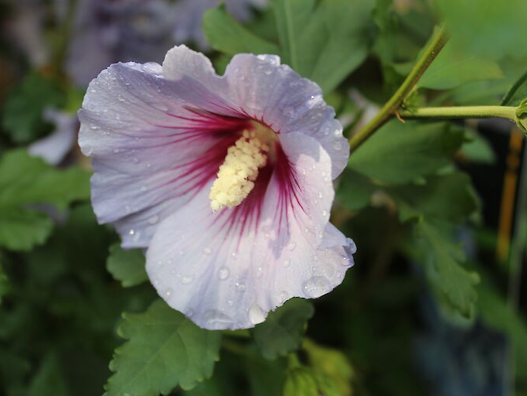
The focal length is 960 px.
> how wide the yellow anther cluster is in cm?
About 1.1 centimeters.
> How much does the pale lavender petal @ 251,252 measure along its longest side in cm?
Around 5.5 centimeters, longest side.
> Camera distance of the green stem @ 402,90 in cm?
I'd say 27.5 centimeters.
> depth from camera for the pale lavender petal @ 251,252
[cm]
Depth: 27.8 centimeters.
